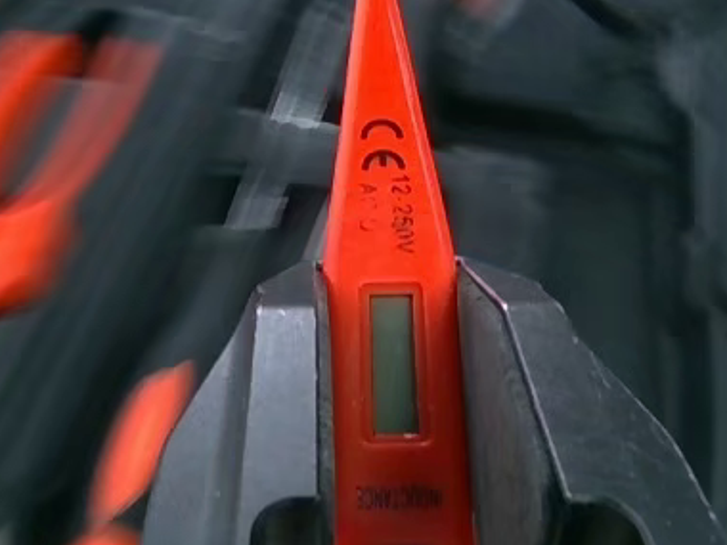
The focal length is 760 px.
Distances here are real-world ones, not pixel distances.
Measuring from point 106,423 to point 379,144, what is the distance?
95 millimetres

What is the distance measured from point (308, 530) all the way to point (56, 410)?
11.3 cm

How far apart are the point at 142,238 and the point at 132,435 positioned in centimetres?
4.7

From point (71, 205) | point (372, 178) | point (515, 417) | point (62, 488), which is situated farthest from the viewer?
point (71, 205)

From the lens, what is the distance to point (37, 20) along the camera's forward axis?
226 mm

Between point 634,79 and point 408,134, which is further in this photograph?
point 634,79

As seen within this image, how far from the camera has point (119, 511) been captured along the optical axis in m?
0.14

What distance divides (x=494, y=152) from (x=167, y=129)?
85mm

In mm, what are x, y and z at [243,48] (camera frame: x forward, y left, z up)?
(206, 33, 62)

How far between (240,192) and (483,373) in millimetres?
121

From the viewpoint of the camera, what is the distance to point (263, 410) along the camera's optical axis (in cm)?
6.6

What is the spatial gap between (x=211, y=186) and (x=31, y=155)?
0.187 ft

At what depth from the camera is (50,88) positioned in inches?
8.40

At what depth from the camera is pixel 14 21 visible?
0.22 m

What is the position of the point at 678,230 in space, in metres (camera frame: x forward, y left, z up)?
(0.178, -0.073, 0.010)

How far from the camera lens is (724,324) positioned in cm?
15.6

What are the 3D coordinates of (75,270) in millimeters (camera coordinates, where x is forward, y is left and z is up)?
(172, 67, 0)

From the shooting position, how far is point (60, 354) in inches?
6.29

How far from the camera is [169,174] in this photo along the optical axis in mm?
183

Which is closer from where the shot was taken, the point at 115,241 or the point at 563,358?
the point at 563,358

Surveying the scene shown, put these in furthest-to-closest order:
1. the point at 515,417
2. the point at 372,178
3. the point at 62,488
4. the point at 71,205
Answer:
the point at 71,205, the point at 62,488, the point at 372,178, the point at 515,417

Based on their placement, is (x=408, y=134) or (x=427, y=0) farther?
(x=427, y=0)

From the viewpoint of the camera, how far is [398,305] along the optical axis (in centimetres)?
9.2
